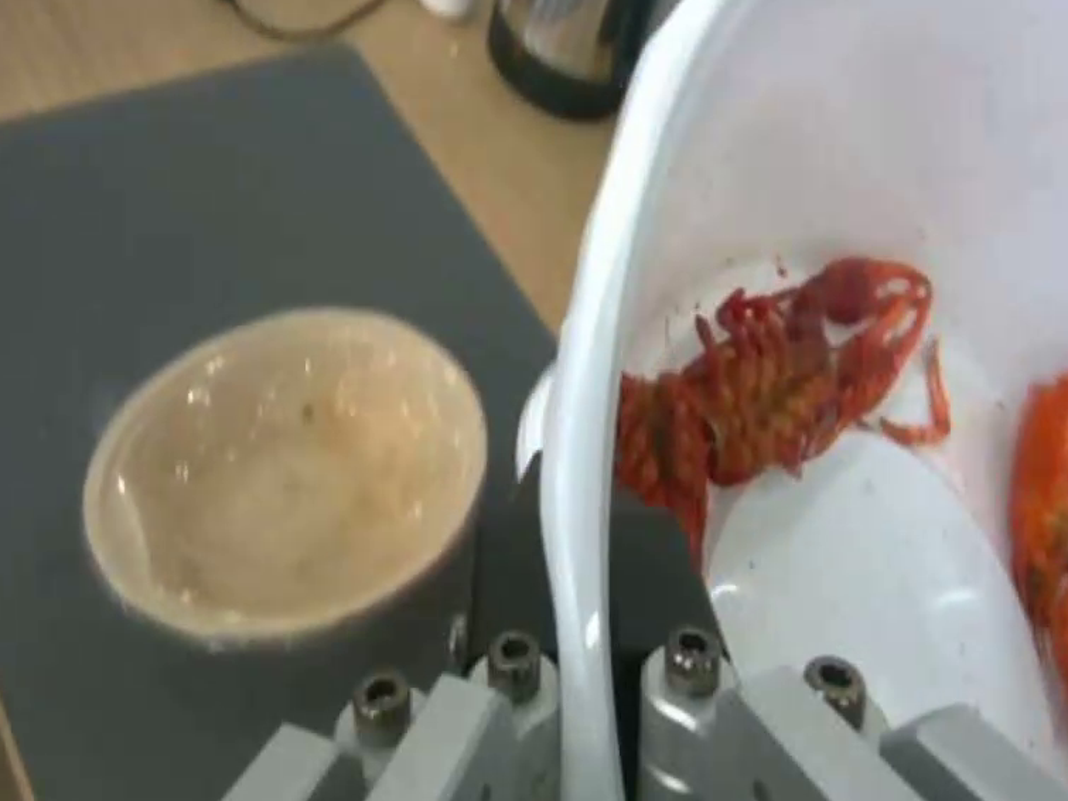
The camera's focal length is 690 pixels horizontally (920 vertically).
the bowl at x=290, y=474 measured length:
8.3 inches
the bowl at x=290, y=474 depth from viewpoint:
16.6 inches
